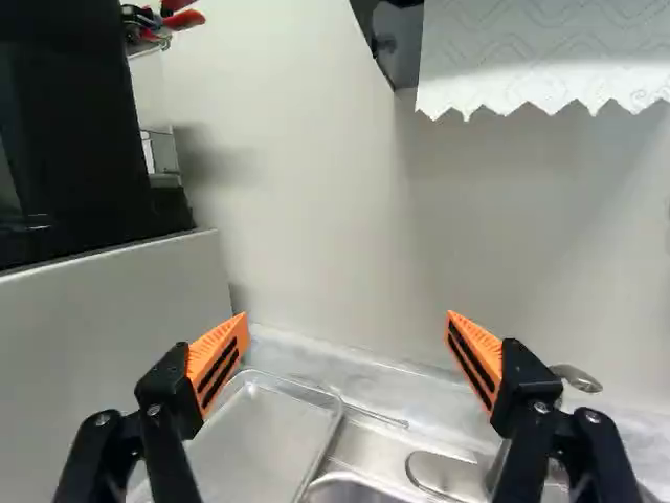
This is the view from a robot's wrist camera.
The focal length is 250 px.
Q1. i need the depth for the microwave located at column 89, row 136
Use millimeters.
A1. 275

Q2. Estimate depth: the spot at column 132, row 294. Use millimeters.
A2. 315

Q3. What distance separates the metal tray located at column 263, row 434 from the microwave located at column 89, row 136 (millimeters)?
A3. 478

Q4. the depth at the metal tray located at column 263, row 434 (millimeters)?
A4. 416

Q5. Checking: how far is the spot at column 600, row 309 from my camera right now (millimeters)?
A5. 323

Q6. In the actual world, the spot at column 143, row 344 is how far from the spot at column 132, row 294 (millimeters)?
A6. 72

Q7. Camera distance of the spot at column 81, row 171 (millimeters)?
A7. 273

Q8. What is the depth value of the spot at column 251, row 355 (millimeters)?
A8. 551

